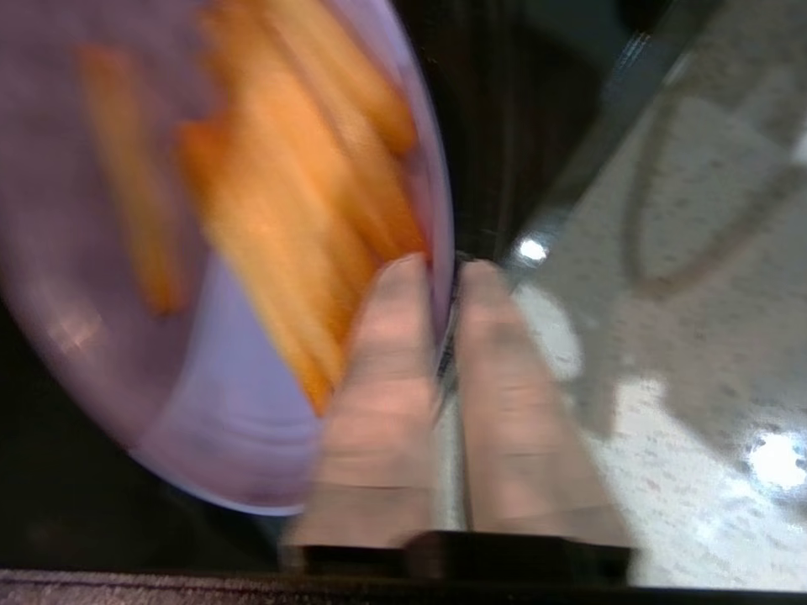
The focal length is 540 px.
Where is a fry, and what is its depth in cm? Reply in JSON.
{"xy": [105, 68], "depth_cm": 17.9}
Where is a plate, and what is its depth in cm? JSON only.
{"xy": [180, 381], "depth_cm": 19.8}
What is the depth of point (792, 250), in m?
0.143
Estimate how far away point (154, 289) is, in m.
0.200
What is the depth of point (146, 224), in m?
0.195
